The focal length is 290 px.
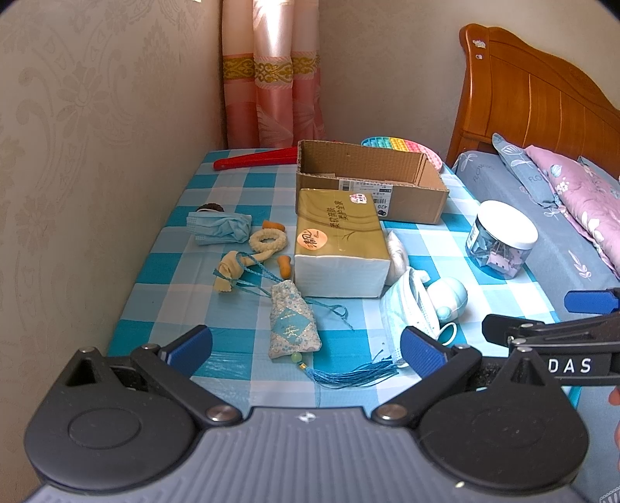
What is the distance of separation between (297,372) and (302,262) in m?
0.10

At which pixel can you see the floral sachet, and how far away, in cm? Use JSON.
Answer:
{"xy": [293, 323], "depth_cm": 26.1}

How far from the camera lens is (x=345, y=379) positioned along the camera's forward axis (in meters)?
0.24

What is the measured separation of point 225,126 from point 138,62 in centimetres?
50.7

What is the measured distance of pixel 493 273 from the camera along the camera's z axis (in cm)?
34.8

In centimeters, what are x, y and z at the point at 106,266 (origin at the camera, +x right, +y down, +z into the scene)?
(-21.8, 0.7, 25.8)

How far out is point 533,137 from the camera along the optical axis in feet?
3.28

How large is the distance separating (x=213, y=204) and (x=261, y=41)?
0.42 meters

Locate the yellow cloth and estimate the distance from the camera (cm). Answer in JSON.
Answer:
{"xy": [229, 271], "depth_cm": 30.7}

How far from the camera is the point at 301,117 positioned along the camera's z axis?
0.72m

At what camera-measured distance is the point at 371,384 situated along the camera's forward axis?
0.792ft

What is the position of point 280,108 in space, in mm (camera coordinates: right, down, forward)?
(-65, -359, 616)

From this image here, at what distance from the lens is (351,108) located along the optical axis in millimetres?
1167

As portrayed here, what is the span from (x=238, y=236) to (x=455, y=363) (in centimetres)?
32.3

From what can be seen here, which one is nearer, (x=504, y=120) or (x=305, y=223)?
(x=305, y=223)

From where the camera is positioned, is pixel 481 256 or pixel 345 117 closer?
pixel 481 256

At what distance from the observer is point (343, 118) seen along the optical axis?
1202mm

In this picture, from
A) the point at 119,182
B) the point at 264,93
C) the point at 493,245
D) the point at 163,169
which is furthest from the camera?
the point at 264,93

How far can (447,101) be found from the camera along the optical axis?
3.663 ft
